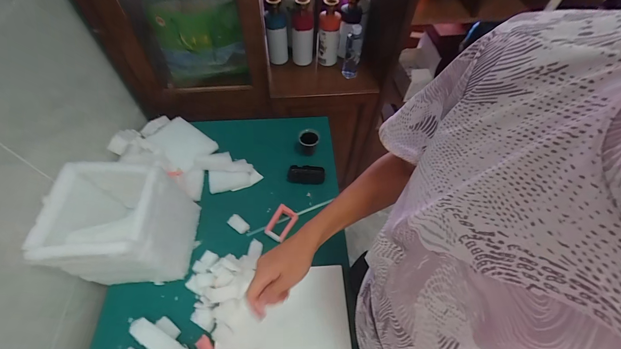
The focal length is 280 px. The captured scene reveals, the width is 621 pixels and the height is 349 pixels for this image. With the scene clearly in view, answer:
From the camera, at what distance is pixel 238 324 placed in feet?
2.065

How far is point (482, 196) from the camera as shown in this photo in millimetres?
215

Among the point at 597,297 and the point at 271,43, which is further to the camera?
the point at 271,43

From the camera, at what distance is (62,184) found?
583mm

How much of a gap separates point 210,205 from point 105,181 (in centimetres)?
25.8

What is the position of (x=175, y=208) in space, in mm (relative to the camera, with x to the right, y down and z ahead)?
(-325, 81, 664)

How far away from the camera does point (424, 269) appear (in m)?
0.287

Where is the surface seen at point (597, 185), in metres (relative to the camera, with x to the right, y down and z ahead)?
(0.155, 0.006, 0.148)

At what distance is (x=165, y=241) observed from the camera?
599 millimetres

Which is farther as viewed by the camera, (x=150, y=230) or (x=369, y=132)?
(x=369, y=132)

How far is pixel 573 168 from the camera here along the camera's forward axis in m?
0.161

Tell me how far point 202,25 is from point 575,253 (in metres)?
1.061

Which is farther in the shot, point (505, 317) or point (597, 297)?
point (505, 317)

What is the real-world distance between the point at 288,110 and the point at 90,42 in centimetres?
60.1

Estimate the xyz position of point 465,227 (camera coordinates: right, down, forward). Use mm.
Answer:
(129, 44, 229)

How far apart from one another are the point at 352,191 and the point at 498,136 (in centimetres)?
25.6

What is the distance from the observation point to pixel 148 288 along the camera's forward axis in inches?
26.50

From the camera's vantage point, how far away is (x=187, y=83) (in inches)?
37.79

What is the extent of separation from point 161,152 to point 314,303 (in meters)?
0.612

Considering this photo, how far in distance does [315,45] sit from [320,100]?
0.257 metres

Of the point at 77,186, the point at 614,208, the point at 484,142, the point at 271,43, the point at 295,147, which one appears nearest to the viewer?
the point at 614,208

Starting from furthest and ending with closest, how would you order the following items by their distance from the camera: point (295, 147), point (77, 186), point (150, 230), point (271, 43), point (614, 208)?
point (271, 43)
point (295, 147)
point (77, 186)
point (150, 230)
point (614, 208)

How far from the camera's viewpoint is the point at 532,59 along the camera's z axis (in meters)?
0.199
